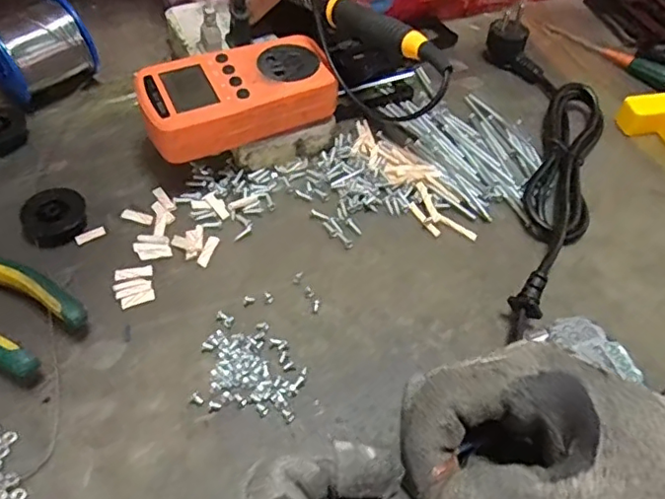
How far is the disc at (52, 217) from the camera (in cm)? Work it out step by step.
Edge pixels: (19, 217), (86, 217)
True size ≈ 4.4 cm
Size in pixels = 86 - 19 = 67 px
Focal length ≈ 570 px
Depth = focal length × true size / size in pixels = 570 × 4.4 / 67 = 37.4 cm
